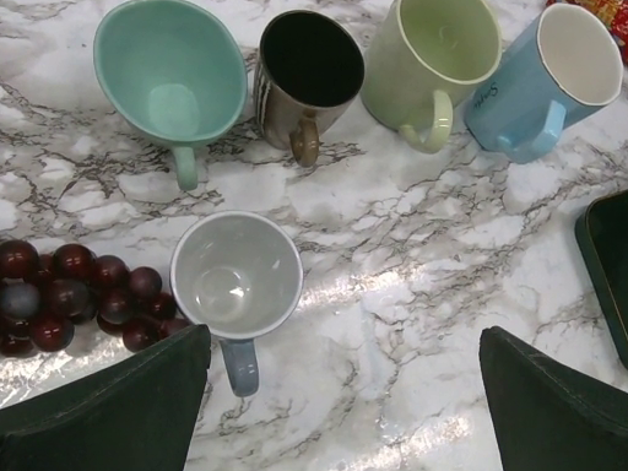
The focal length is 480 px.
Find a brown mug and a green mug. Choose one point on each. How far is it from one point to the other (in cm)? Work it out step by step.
Brown mug: pixel (309, 61), depth ≈ 33.1 cm
Green mug: pixel (436, 47), depth ≈ 39.9 cm
Offset across the image ≈ 10.7 cm
Depth offset = 39.9 − 33.1 = 6.8 cm
Distance = √(offset across the image² + depth offset²) = √(10.7² + 6.8²) = 12.7 cm
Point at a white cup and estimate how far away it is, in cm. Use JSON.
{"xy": [236, 270], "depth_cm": 33.1}
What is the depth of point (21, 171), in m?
0.301
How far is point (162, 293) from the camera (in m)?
0.304
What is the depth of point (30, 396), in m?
0.280
